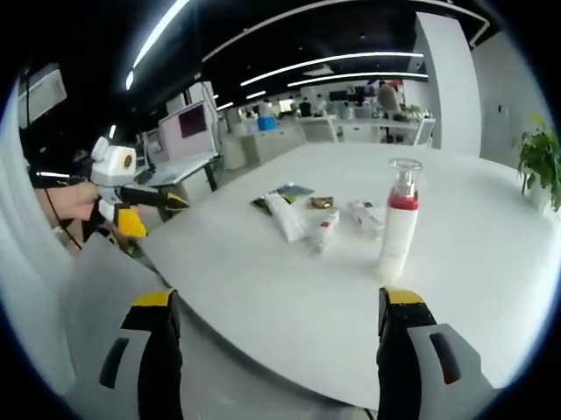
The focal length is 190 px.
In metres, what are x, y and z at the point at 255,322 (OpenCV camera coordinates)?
(-0.030, 0.151, 0.216)

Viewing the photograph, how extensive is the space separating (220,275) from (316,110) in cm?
581.8

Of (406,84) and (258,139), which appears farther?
(406,84)

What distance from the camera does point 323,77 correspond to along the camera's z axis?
171.51 inches

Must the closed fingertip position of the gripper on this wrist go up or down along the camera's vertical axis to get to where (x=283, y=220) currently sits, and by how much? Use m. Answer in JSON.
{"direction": "up", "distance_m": 0.035}

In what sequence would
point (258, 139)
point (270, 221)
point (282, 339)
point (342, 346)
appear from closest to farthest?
point (342, 346) < point (282, 339) < point (270, 221) < point (258, 139)

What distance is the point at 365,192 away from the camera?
1.536ft

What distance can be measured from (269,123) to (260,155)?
1.914 ft

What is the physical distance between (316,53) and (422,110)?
10.967ft

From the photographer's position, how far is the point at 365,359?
0.453 feet

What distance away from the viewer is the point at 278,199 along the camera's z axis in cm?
46.4

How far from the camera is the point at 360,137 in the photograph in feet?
6.923

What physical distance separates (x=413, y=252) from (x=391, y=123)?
264.7cm

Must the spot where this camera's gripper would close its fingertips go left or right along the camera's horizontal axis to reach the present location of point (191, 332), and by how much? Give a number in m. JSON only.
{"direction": "left", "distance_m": 0.138}

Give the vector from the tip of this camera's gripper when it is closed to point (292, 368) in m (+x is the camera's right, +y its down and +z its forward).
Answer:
(0.005, 0.121, 0.023)

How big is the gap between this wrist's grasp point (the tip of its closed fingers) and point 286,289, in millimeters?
145

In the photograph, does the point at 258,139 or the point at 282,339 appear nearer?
the point at 282,339

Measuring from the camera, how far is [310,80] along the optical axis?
178.73 inches

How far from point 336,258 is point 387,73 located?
5.924 meters

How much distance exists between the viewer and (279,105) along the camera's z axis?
16.719ft

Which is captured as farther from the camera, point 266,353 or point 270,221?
point 270,221

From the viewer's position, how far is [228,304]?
248 mm

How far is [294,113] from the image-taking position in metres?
5.182

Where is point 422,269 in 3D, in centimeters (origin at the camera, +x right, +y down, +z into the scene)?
(22.6, 9.3, 21.3)

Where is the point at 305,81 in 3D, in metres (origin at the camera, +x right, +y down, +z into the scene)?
(0.841, -3.918, 4.622)

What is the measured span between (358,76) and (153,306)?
5.928 m

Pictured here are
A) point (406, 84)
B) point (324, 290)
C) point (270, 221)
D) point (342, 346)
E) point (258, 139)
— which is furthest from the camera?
point (406, 84)
